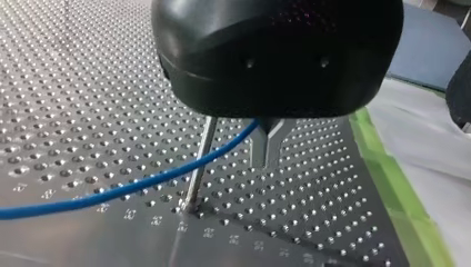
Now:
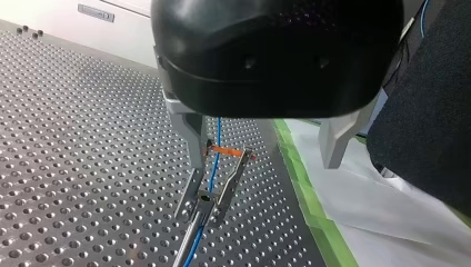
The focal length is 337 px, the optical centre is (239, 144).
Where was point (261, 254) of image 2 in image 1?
[305, 173]
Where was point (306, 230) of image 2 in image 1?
[359, 161]
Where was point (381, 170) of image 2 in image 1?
[463, 127]
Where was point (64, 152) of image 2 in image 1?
[121, 76]
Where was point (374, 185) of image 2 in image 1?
[453, 137]
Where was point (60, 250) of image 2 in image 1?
[107, 144]
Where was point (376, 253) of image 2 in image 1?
[442, 190]
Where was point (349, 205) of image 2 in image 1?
[416, 147]
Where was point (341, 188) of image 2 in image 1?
[409, 133]
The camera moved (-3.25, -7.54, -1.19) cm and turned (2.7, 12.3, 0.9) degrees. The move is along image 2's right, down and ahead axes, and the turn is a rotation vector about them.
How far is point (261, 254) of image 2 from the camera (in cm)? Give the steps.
Match in image 1: (305, 173)
Lens distortion: small
With the camera's turn undone = (305, 173) rotated by (-2.7, -12.3, -0.9) degrees = (233, 188)
Disparity in y = 188 - 254 = -66 px
Pixels from centre = 188 - 144 = 44 px
Depth = (focal length × move down - pixels from centre × move ahead) / disparity = (337 × (-7.54) - 44 × (-1.19)) / (-66) = (-2540.98 - (-52.36)) / (-66) = -2488.62 / (-66) = 37.7 cm
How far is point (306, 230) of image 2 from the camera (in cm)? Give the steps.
Match in image 1: (359, 161)
Lens distortion: small
With the camera's turn undone = (359, 161) rotated by (-2.7, -12.3, -0.9) degrees = (283, 175)
Disparity in y = 175 - 230 = -55 px
Pixels from centre = 175 - 144 = 31 px
Depth = (focal length × move down - pixels from centre × move ahead) / disparity = (337 × (-7.54) - 31 × (-1.19)) / (-55) = (-2540.98 - (-36.89)) / (-55) = -2504.09 / (-55) = 45.5 cm
